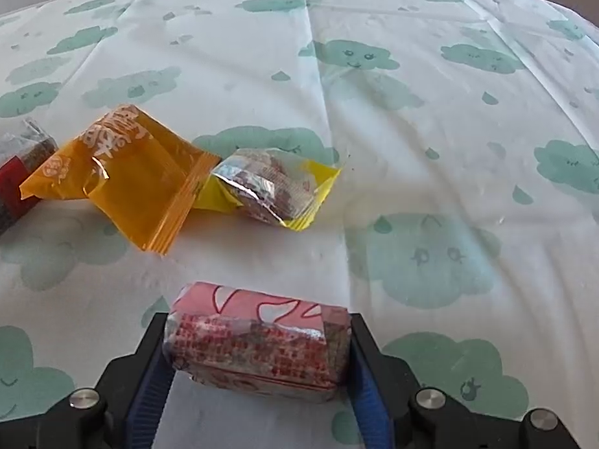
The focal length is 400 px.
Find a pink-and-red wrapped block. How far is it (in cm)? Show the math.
Location: (257, 345)
Edge pixels: (166, 326), (347, 358)
Size in the image = √((347 − 166)² + (358 − 326)²) = 184 px
True size ≈ 4.8 cm
Depth = focal length × true size / size in the image = 400 × 4.8 / 184 = 10.4 cm
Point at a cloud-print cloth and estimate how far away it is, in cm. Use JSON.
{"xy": [458, 130], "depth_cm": 19.2}
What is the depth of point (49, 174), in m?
0.14
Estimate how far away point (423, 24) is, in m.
0.29
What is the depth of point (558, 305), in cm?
12.1
